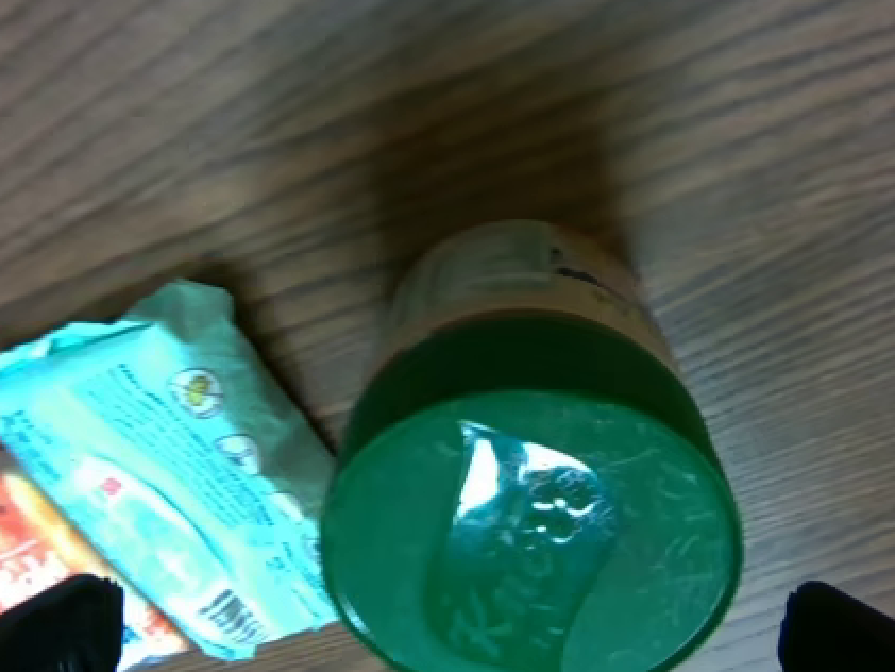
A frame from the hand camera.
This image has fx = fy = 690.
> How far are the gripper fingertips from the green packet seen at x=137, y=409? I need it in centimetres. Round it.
10 centimeters
